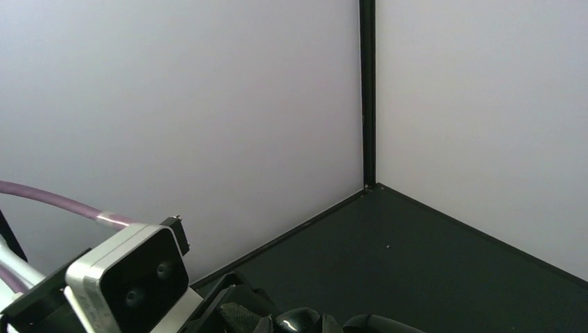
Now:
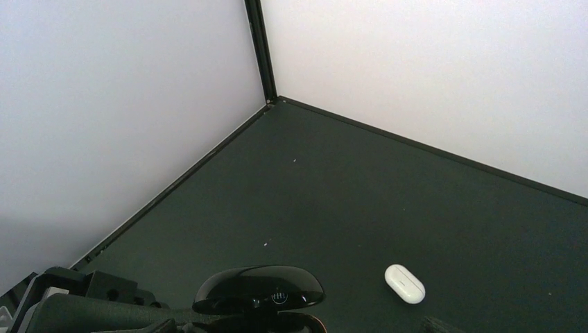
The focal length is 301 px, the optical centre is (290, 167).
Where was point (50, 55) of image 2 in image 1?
[214, 123]
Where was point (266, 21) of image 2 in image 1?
[378, 117]
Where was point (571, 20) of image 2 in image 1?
out of view
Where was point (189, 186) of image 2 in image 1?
[283, 248]
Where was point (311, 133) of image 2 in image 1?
[407, 223]
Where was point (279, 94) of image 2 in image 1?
[377, 180]
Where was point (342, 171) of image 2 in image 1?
[439, 267]
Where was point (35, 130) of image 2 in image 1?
[186, 175]
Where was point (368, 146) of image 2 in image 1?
[470, 247]
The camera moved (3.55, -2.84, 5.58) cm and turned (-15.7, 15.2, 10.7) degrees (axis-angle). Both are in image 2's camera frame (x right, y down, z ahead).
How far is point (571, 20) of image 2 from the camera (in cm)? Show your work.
Same point in image 1: out of view, so can't triangulate
Depth by eye ≈ 42.8 cm
